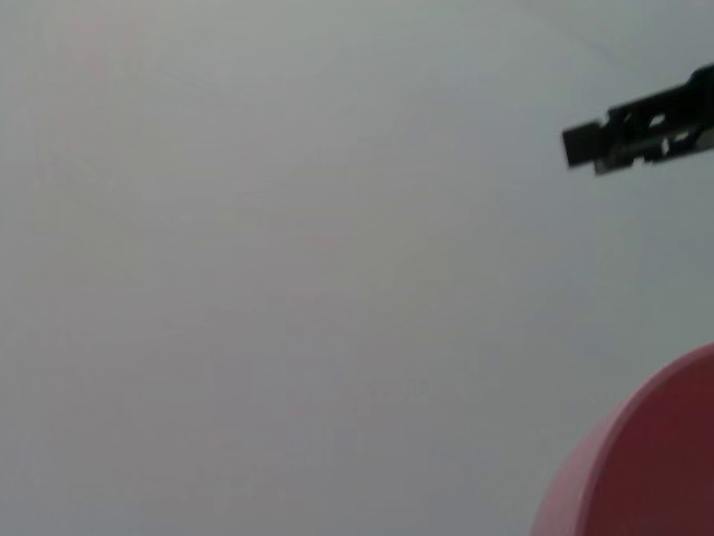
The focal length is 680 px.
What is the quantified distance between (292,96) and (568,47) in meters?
0.252

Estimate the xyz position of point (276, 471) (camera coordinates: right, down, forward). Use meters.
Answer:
(-0.052, 0.142, 0.481)

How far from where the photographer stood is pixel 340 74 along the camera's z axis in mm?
611

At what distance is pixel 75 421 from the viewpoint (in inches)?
20.09

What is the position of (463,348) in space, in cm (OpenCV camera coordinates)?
(9.0, 6.2, 53.7)

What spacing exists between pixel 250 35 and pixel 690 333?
45.2 cm

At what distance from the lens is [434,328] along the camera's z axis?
544mm

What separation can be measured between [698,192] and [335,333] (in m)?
0.326

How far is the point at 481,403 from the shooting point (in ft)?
1.686

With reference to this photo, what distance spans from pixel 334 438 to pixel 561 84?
36.6 centimetres

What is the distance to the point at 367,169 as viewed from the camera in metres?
0.588

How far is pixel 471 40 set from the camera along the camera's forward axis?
62.2cm

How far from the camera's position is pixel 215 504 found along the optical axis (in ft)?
1.572

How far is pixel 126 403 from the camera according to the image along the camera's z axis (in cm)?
51.4

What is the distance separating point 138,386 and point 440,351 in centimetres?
23.3

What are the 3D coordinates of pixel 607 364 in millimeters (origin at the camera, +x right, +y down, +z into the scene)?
(200, 73, 533)

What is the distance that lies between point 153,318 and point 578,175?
0.371 m

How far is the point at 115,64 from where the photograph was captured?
2.019 feet
